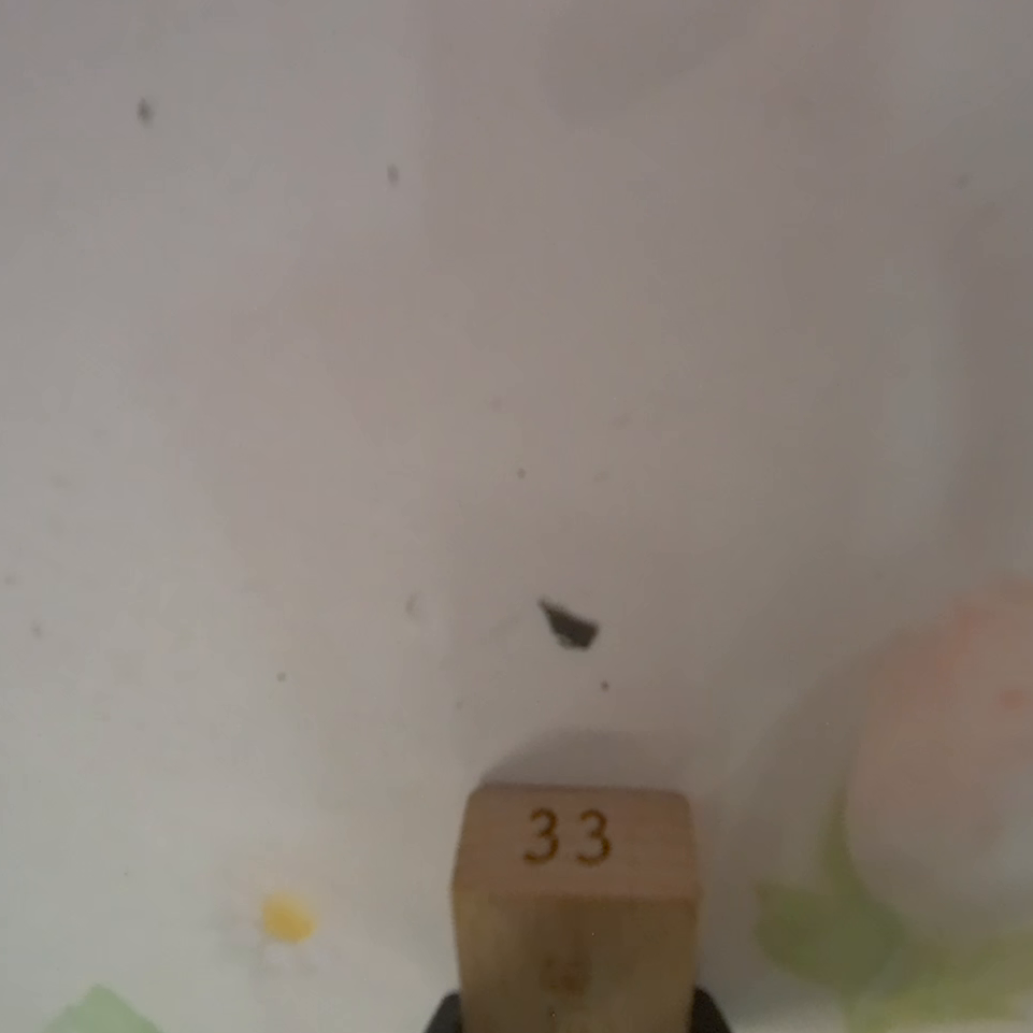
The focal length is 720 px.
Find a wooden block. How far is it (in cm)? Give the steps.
Location: (574, 891)
Edge pixels: (461, 1003), (690, 1003)
Size in the image = 690 - 461 = 229 px
Real size: about 2.4 cm
Distance = focal length * real size / size in the image = 720 * 2.4 / 229 = 7.5 cm
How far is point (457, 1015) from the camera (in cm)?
8.8
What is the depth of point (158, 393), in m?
0.067
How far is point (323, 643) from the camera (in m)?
0.076
